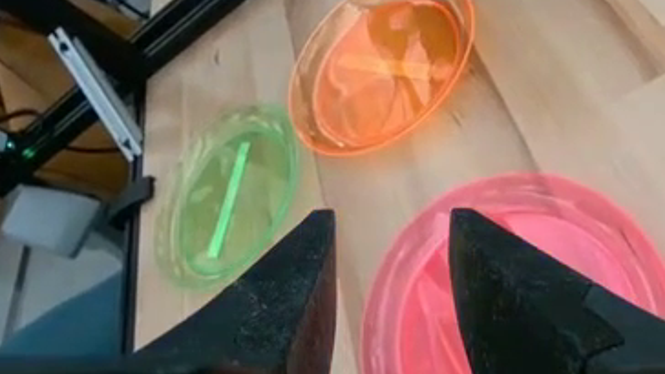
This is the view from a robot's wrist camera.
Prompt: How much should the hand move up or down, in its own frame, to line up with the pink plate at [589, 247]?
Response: down 3.8 inches

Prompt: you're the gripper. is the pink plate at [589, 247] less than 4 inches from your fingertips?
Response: nope

